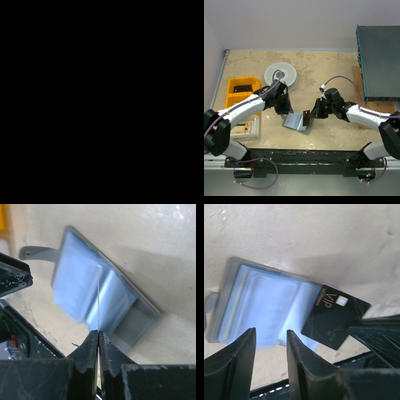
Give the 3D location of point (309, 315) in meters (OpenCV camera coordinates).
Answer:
(0.009, 0.017, 0.233)

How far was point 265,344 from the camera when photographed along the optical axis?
0.22 m

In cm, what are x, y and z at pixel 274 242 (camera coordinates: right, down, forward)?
(-2.9, -6.1, 18.0)

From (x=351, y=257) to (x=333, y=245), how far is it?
0.127ft

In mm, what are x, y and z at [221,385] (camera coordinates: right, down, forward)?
(-24, 25, 50)

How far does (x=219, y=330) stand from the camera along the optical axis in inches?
7.53

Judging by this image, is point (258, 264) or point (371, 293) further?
point (371, 293)

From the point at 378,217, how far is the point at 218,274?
0.21 m

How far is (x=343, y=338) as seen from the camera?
22.3 centimetres

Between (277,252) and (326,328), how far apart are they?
111 mm

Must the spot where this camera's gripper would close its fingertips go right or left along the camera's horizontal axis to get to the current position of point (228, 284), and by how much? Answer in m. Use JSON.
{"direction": "left", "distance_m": 0.049}

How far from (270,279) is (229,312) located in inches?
2.23

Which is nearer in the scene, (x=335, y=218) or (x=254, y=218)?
(x=254, y=218)

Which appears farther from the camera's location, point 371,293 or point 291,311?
point 371,293

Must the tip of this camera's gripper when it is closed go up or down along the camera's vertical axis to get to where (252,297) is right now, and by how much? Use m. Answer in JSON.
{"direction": "up", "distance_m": 0.031}

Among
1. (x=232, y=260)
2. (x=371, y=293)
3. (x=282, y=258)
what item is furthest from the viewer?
(x=371, y=293)

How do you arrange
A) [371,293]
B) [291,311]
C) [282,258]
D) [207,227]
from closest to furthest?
[207,227] < [282,258] < [291,311] < [371,293]

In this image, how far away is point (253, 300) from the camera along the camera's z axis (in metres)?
0.18

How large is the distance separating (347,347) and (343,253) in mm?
210

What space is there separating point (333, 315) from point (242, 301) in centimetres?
10.9

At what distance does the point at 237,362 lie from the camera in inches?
2.95

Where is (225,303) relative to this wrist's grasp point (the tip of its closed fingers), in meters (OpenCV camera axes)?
(-0.057, -0.024, 0.036)

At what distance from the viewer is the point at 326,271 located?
236 mm

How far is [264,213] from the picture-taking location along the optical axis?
0.16 metres

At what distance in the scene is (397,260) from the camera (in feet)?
1.00

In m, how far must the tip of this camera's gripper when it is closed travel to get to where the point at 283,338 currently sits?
0.10

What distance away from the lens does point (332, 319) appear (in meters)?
0.22
